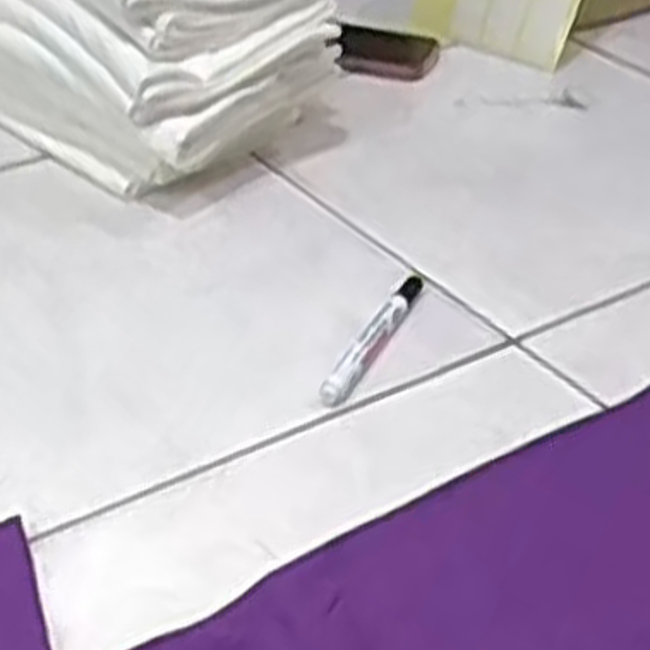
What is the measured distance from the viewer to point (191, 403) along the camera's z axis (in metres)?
0.815

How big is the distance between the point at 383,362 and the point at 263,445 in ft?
0.394

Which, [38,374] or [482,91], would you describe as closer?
[38,374]

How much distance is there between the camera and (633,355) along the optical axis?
875mm

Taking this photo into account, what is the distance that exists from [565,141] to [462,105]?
100 mm

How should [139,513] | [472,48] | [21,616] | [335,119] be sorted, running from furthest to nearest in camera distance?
[472,48] > [335,119] > [139,513] > [21,616]

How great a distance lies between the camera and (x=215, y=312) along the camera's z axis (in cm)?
90.9

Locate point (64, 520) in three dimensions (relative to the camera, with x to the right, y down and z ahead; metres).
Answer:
(-0.146, 0.110, 0.723)

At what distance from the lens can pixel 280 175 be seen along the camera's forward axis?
1.084m

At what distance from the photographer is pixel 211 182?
1.067 meters

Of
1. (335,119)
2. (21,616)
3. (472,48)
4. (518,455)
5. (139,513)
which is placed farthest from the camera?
(472,48)

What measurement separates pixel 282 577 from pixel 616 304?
35.2 centimetres

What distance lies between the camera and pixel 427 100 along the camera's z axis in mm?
1233

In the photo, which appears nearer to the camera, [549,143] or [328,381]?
[328,381]

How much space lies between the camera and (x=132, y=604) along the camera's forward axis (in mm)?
664

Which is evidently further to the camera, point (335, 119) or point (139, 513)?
point (335, 119)

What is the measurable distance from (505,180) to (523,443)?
38.2 cm

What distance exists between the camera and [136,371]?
2.778 feet

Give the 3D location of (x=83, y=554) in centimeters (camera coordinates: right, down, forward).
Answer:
(-13.0, 12.4, 69.5)

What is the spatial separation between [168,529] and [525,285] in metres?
0.424

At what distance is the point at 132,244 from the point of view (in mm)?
991

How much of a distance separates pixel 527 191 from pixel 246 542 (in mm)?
517

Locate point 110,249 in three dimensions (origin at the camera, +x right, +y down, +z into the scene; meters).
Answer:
(-0.162, -0.057, 0.981)
